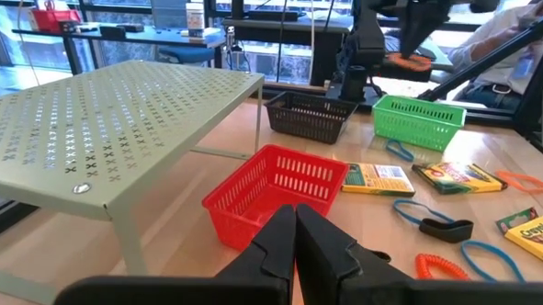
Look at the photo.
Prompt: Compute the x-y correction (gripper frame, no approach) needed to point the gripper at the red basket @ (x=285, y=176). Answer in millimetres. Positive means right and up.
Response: (17, -95)

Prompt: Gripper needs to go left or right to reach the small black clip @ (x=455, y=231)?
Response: right

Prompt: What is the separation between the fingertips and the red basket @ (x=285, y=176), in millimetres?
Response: 292

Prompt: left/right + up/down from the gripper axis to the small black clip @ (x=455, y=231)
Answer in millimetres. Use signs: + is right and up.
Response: (199, -123)

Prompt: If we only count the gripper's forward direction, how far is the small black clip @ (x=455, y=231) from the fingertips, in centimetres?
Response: 18.5

